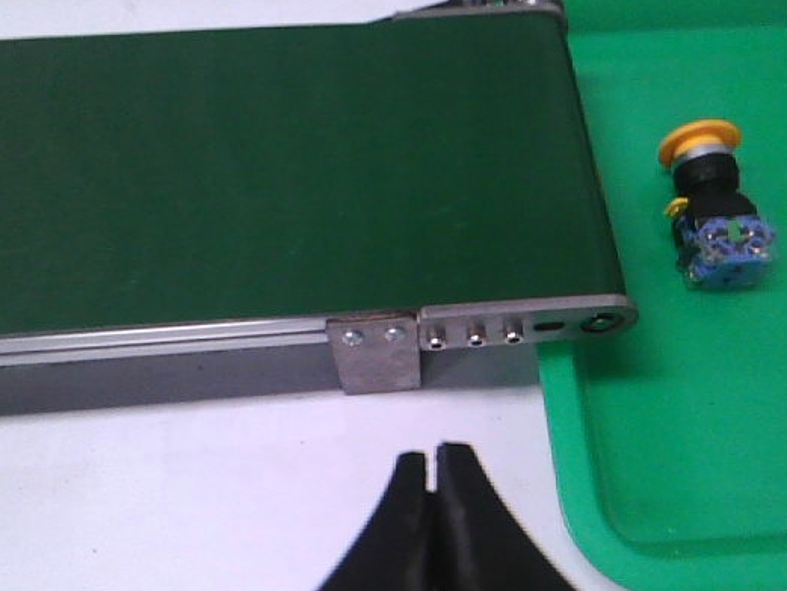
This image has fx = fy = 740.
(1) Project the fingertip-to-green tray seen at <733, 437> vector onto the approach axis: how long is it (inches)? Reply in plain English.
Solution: To be level with the green tray seen at <733, 437>, the gripper must still advance 6.9 inches.
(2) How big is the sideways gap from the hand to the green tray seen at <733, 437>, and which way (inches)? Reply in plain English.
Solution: Measured left/right from the fingertips, the green tray seen at <733, 437> sits 4.8 inches to the right.
